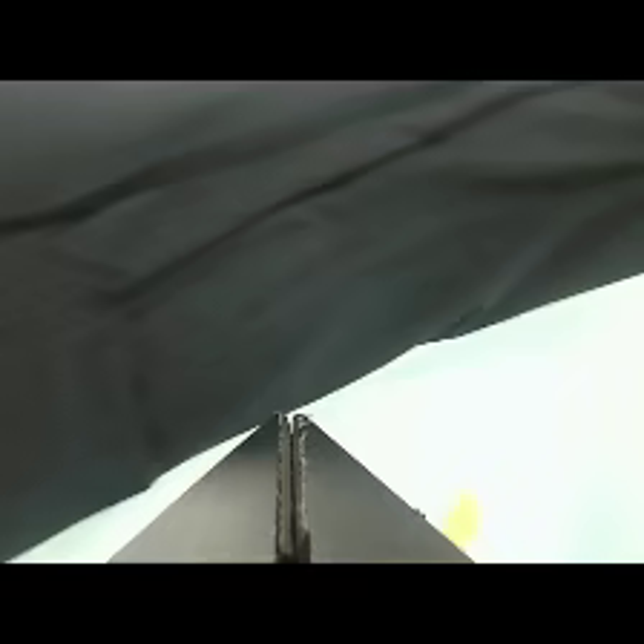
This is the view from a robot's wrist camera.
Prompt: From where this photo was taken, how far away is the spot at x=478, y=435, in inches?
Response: That's 16.8 in.

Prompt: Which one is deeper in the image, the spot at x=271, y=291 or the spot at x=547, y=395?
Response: It's the spot at x=547, y=395.

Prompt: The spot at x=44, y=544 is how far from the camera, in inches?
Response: About 10.8 in from the camera.

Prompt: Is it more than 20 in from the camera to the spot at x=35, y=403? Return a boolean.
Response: False

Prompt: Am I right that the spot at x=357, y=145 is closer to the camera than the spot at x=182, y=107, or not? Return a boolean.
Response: False

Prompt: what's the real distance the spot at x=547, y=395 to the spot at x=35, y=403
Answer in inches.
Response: Close to 13.1 in.

